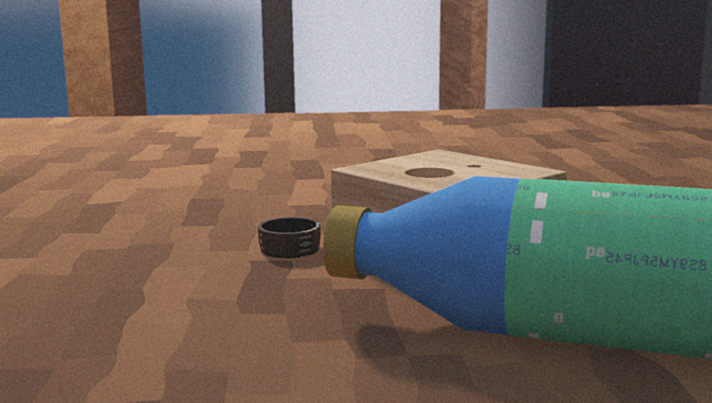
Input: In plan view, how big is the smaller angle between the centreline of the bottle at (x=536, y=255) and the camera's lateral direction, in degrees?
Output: 18 degrees
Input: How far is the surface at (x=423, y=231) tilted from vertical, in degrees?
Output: 30 degrees
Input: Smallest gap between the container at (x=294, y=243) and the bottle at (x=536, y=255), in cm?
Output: 6.6 centimeters
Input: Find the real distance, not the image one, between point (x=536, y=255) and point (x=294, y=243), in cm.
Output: 16.2 centimeters
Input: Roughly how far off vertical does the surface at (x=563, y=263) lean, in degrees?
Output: 18 degrees
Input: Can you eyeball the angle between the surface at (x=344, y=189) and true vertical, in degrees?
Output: 0 degrees
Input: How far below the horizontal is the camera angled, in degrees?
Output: 14 degrees
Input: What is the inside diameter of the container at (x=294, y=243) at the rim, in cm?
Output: 2.9 centimeters
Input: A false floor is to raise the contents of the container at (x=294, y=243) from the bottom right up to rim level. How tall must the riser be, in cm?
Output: 1.0 centimeters
